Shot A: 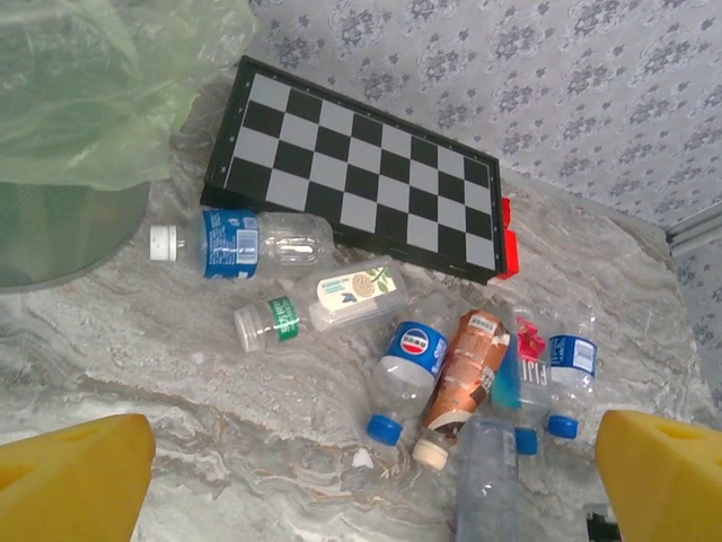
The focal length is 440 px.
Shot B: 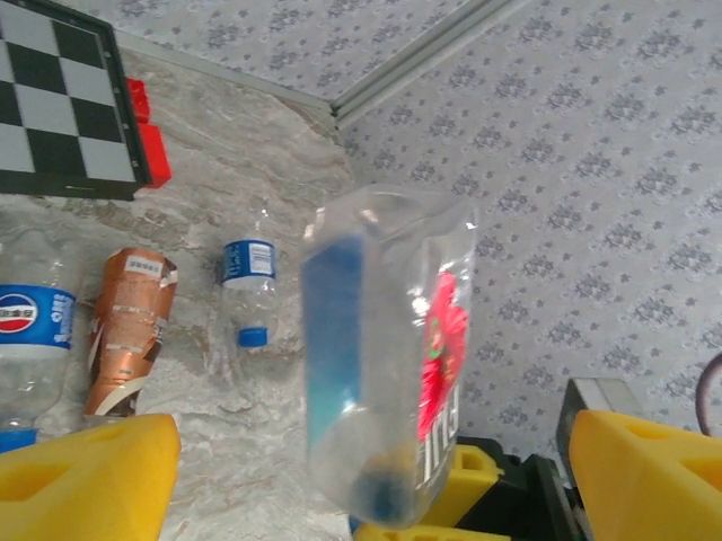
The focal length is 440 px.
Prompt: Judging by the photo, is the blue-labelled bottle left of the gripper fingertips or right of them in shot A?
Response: left

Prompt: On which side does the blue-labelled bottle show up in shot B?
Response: left

